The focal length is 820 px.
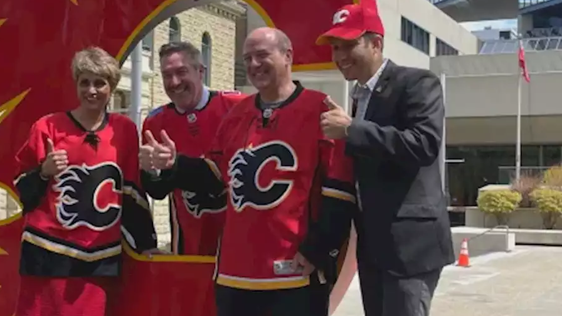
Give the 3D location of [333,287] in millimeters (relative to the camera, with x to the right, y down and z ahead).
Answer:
(245, 608, 3866)

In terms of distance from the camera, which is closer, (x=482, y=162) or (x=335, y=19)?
(x=335, y=19)

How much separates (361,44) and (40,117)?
8.13 ft

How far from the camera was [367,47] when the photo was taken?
11.3ft

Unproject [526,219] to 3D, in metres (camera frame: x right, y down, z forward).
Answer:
(7.75, 1.95, 26.29)

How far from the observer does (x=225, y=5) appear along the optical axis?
3398cm

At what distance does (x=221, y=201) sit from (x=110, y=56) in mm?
942

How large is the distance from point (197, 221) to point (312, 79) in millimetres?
990

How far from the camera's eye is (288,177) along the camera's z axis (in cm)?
349

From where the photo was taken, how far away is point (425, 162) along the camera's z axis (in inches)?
128

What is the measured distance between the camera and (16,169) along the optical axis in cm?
496

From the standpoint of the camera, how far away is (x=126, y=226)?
4320 mm

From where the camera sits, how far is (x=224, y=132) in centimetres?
385

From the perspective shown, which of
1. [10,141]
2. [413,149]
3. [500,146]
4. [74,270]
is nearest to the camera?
[413,149]

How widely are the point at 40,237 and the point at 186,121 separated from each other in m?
0.95

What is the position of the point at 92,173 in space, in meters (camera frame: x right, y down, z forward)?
(-0.94, 0.08, 4.05)

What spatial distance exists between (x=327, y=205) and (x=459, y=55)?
171 ft

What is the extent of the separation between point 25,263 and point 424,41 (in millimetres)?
50868

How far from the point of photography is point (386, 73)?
3407 mm

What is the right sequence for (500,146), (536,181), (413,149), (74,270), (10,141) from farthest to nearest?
1. (500,146)
2. (536,181)
3. (10,141)
4. (74,270)
5. (413,149)

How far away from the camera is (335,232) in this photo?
11.1 feet

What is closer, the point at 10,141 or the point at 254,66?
the point at 254,66

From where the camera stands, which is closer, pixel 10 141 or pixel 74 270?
pixel 74 270
